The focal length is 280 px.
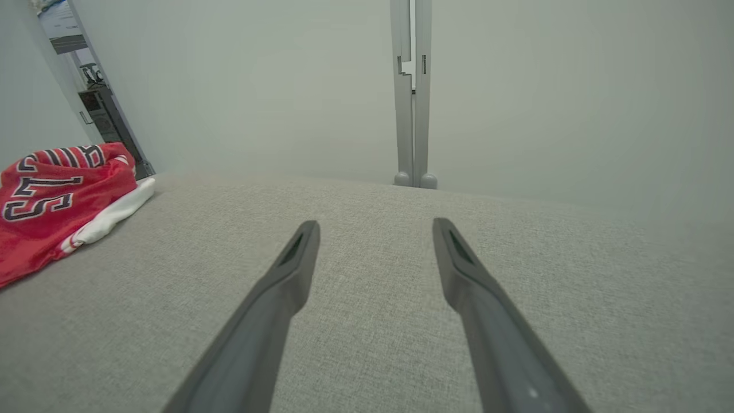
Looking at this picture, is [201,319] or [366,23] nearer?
[201,319]

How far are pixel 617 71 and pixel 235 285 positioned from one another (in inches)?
25.97

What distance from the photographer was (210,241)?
300 millimetres

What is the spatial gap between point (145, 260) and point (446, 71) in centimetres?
57.9

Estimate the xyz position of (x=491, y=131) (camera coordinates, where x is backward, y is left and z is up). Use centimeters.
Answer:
(-59.2, -26.4, 15.5)

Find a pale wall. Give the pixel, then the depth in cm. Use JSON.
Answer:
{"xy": [573, 86], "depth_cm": 50.1}

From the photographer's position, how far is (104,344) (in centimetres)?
20.5

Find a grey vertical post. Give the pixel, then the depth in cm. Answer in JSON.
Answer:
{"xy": [422, 107], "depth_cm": 62.1}

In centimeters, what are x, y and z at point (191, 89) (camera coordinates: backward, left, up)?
(-81.7, 51.1, 33.8)

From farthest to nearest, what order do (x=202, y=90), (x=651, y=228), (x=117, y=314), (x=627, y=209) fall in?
(x=202, y=90) → (x=627, y=209) → (x=651, y=228) → (x=117, y=314)

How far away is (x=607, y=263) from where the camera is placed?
0.747ft

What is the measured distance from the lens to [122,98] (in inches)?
37.01

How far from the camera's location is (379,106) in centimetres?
65.3

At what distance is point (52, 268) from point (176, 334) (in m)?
0.223

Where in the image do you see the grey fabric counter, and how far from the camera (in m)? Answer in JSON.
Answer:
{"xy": [601, 287], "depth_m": 0.207}

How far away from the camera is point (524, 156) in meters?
0.593

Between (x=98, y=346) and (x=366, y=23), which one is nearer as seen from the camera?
(x=98, y=346)

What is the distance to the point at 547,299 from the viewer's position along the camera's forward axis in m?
0.201

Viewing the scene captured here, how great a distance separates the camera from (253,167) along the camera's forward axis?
0.883 metres

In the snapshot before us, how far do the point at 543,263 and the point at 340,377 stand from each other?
0.184 metres
